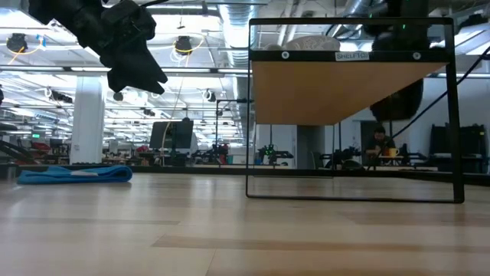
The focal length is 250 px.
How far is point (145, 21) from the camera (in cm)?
40.7
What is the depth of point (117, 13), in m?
0.317
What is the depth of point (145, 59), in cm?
38.2
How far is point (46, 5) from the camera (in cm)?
36.6
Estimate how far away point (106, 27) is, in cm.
31.3
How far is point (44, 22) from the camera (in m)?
0.391
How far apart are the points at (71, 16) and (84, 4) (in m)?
0.027
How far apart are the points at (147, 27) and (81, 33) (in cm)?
9.9
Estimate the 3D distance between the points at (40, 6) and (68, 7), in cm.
4.4
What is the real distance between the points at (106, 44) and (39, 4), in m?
0.112
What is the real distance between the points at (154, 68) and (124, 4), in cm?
9.1
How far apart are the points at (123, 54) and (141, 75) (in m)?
0.067
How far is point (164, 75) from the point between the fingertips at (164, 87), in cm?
2.4
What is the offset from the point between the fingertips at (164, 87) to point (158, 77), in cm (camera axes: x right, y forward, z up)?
0.0, -2.4, 0.9
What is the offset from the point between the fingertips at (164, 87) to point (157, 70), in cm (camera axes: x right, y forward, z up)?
-0.3, -2.5, 2.1
